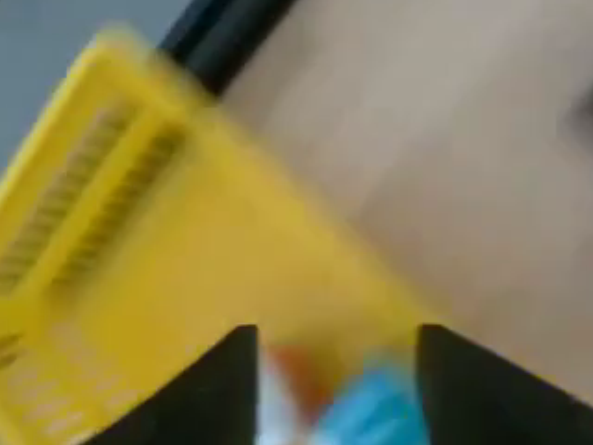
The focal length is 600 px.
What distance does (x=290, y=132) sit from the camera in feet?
0.644

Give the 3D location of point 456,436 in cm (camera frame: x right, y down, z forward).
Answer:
(2.3, 3.1, 8.7)

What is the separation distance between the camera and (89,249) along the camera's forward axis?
0.211 metres

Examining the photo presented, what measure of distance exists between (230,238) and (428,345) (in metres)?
0.111

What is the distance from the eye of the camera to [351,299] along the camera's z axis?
7.29 inches

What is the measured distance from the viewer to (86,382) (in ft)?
0.679

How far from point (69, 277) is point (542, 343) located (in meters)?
0.157

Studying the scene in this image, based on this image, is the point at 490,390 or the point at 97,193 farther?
the point at 97,193

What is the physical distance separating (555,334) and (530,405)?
0.102 m

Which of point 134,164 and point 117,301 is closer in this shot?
point 134,164

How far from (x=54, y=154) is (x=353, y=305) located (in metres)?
0.098

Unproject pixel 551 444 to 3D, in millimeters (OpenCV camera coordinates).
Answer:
(27, 24, 64)

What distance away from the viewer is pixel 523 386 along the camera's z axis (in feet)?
0.258

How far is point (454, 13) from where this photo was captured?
180 millimetres

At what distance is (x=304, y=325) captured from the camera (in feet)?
0.625

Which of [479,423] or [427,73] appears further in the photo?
[427,73]

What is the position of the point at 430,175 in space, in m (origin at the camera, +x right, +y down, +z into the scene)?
(0.040, -0.014, 0.180)

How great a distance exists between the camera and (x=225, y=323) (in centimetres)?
20.1

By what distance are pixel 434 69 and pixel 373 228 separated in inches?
2.00

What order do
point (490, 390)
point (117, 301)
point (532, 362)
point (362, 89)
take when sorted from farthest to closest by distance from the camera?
point (117, 301) > point (362, 89) > point (532, 362) > point (490, 390)

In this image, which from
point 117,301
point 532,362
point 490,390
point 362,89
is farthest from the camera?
point 117,301

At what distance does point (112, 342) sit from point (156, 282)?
1.16 inches

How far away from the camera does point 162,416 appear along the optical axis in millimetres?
69
